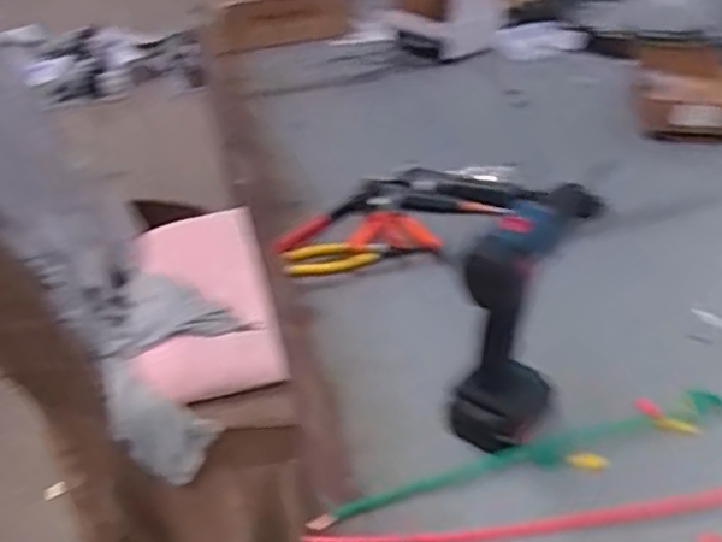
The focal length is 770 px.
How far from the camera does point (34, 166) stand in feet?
3.160

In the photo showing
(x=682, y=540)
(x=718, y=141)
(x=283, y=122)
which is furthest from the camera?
(x=283, y=122)

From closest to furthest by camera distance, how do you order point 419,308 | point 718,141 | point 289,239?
point 419,308, point 289,239, point 718,141

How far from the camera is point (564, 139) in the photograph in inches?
46.71

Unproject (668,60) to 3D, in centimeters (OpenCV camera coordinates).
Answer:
(50.9, -34.8, 127.3)

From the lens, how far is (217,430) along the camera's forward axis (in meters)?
0.961

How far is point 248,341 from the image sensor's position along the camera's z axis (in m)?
1.023

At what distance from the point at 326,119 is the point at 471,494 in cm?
74.5

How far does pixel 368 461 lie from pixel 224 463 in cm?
37.7

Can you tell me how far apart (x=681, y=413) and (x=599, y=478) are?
0.351 ft

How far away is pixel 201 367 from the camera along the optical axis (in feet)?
3.235

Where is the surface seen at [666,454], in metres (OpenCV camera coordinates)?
(0.259, 0.156, 0.660)

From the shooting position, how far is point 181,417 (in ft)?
3.150

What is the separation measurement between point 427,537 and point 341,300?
0.317m

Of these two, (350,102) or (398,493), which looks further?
(350,102)

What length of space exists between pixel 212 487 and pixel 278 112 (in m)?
0.584

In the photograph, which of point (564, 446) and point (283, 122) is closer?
point (564, 446)

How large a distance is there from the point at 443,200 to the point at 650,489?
46.6 centimetres

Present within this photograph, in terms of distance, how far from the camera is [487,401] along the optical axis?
66.0cm

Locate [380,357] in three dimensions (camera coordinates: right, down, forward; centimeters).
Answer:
(2.0, 8.9, 79.7)

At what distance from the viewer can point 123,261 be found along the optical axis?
1162mm

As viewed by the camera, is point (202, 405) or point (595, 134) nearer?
point (202, 405)

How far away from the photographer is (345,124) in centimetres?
123.9
